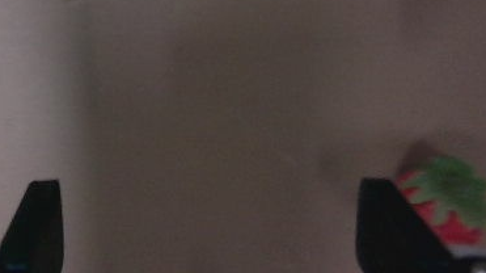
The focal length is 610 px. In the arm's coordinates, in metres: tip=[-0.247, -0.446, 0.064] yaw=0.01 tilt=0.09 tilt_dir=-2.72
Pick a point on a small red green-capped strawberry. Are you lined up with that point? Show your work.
Small red green-capped strawberry: at (444, 189)
Going straight down, the gripper lands at: (215, 125)
Gap right in the image ≈ 0.076 m
Gap up in the image ≈ -0.015 m
Image right, in the arm's axes = (cos(yaw), sin(yaw)) = (cos(0.01), sin(0.01)) = (1.000, 0.010)
Image up, in the arm's axes = (-sin(yaw), cos(yaw)) = (-0.010, 1.000)
Move = gap right · image right + gap up · image up = 0.076 · (1.000, 0.010) + (-0.015) · (-0.010, 1.000) = (0.076, -0.014) m
Goal = tip + move = (-0.247, -0.446) + (0.076, -0.014) = (-0.171, -0.460) m
Length of the move = √(0.076² + (-0.014)²) = 0.077 m
Lined up (within 0.02 m)? 0.077 ≥ 0.02, so no
